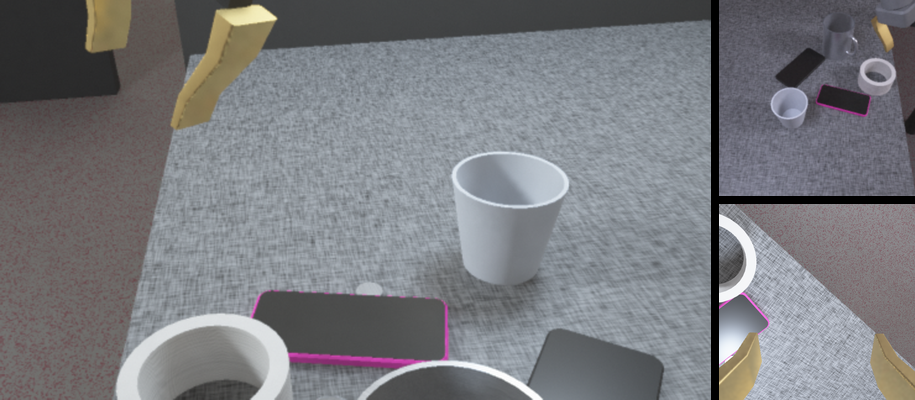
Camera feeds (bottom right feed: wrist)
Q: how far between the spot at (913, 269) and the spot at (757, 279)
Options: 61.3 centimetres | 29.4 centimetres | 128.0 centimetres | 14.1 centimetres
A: 128.0 centimetres
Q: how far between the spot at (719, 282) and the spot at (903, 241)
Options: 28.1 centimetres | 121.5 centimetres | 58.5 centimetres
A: 121.5 centimetres
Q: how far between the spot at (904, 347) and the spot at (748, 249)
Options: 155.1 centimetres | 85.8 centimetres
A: 155.1 centimetres
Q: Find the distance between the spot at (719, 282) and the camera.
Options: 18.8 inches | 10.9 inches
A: 10.9 inches
